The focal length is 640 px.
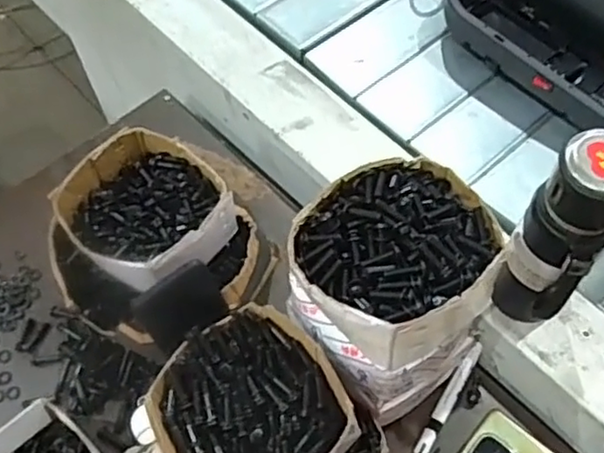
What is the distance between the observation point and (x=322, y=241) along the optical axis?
0.504 m

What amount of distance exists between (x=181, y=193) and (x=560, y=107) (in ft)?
1.505

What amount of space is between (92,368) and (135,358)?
0.048 m

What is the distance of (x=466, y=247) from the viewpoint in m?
0.495

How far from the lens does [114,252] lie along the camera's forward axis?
67.2 cm

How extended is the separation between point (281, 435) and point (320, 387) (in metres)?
0.052

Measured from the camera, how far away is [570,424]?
0.650m

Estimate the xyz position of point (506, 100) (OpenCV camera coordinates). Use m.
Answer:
(0.275, -0.169, 0.840)

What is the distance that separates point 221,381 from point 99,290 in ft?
0.691

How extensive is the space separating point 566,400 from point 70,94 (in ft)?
4.778

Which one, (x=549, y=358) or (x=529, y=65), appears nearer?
(x=549, y=358)

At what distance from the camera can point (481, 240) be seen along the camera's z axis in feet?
1.636

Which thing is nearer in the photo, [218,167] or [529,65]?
[529,65]

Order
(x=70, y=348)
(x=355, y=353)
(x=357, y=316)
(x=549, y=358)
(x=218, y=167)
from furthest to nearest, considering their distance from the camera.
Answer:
(x=218, y=167)
(x=70, y=348)
(x=549, y=358)
(x=355, y=353)
(x=357, y=316)

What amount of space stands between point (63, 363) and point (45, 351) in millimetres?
30

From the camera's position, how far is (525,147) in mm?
782

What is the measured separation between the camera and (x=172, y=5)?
91.9 cm

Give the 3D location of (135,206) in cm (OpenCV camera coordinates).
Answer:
(-17.6, -2.0, 69.5)

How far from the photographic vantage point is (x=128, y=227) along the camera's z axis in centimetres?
68.3

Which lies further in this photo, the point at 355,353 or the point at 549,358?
the point at 549,358

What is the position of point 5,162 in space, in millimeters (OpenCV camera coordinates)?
(-748, -161, 1668)

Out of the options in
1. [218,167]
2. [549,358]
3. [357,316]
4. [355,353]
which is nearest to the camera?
[357,316]

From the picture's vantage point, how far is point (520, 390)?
2.261 ft
